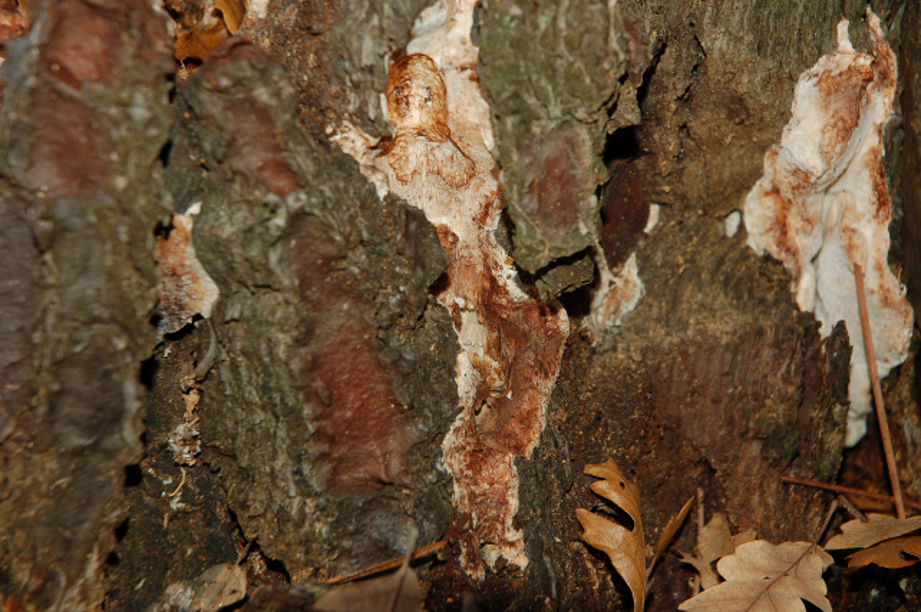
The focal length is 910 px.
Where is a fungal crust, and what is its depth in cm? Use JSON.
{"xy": [835, 207], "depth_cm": 33.4}
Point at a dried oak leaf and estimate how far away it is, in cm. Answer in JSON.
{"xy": [710, 549], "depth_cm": 32.8}
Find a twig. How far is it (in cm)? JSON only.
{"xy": [877, 390], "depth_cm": 34.9}
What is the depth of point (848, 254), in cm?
34.2
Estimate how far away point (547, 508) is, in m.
0.309
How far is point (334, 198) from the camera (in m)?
0.265
